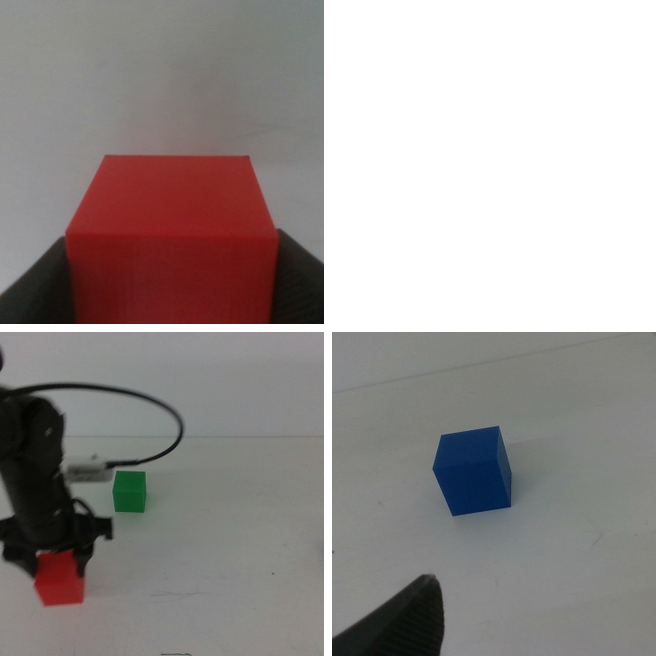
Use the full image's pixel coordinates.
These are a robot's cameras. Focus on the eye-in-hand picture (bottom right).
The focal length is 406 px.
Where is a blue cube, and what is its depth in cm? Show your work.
Pixel: (472, 471)
Endpoints: (465, 431), (478, 511)
Apparent span = sqrt((478 - 465)^2 + (511 - 431)^2) = 81 px
Real span: about 6.9 cm
Distance from the camera = focal length * real span / apparent span = 406 * 6.9 / 81 = 34.6 cm
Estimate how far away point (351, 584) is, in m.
0.304
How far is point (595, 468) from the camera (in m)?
0.368
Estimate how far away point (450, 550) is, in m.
0.316
